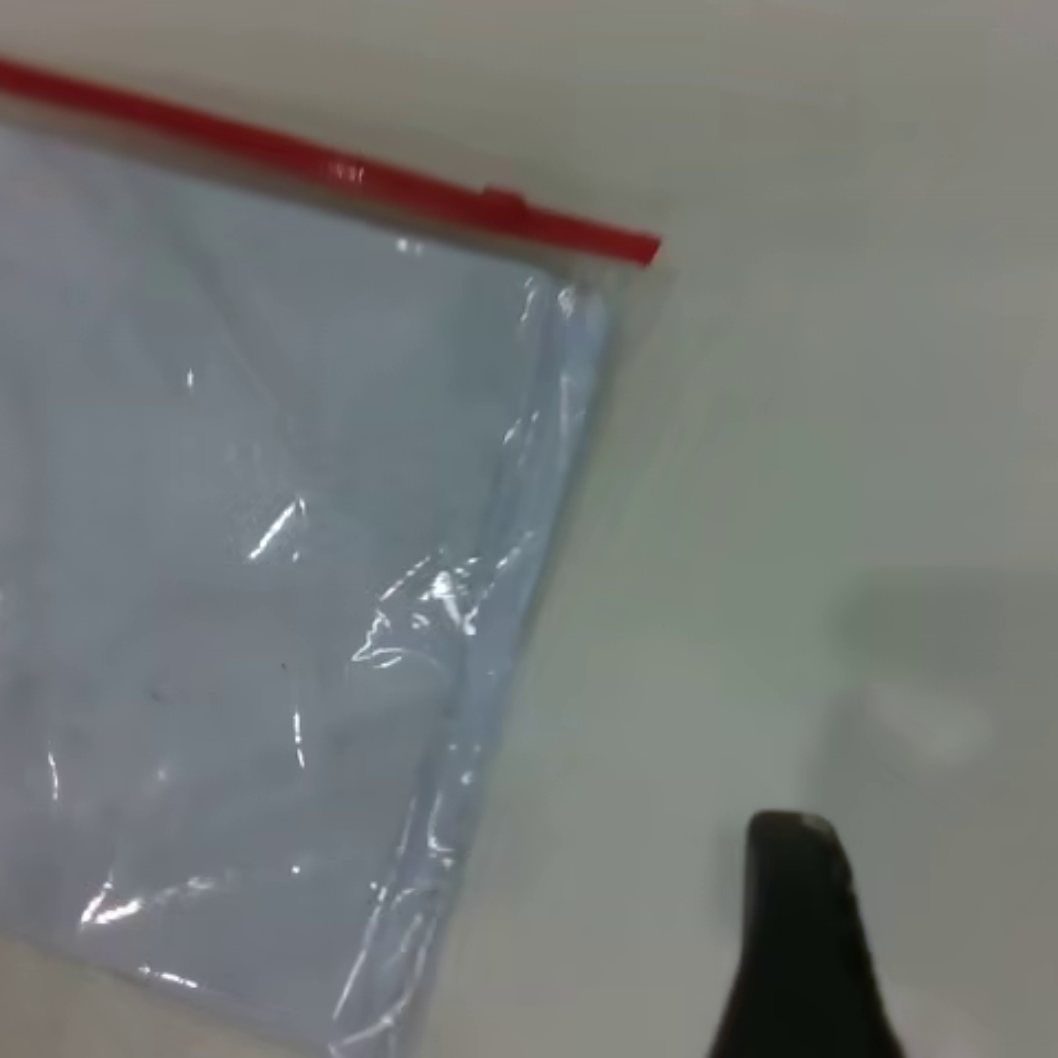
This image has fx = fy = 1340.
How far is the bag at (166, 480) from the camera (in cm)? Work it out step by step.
Physical size ~ 23.4 cm
Edges: (32, 940), (268, 132)
Apparent size = sqrt((268 - 32)**2 + (940 - 132)**2) = 842 px
Depth = focal length * physical size / apparent size = 1340 * 23.4 / 842 = 37.2 cm
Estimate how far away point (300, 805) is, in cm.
36.2
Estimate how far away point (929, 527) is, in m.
0.344
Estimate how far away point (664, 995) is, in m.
0.342
